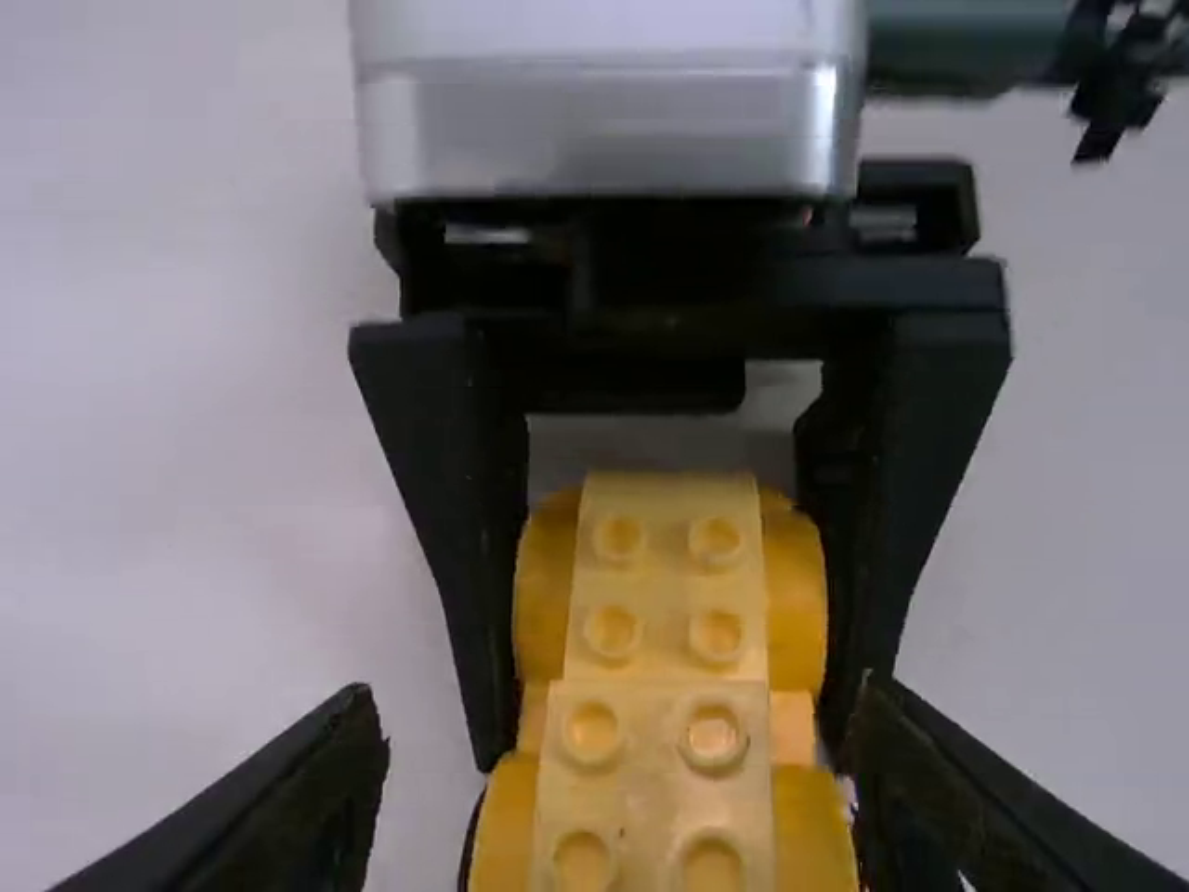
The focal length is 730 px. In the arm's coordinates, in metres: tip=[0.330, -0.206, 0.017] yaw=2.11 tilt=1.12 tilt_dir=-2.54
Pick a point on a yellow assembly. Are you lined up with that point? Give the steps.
Yellow assembly: at (667, 577)
Spot straight below the gripper: (624, 742)
Error right in the image ≈ 0.008 m
Error up in the image ≈ 0.028 m
Image right, in the arm's axes = (cos(yaw), sin(yaw)) = (cos(2.11), sin(2.11)) = (-0.513, 0.858)
Image up, in the arm's axes = (-sin(yaw), cos(yaw)) = (-0.858, -0.513)
Move = error right · image right + error up · image up = 0.008 · (-0.513, 0.858) + 0.028 · (-0.858, -0.513) = (-0.028, -0.007) m
Target = tip + move = (0.330, -0.206) + (-0.028, -0.007) = (0.302, -0.213) m
Length of the move = √((-0.028)² + (-0.007)²) = 0.029 m
Lined up (within 0.02 m)? 0.029 ≥ 0.02, so no
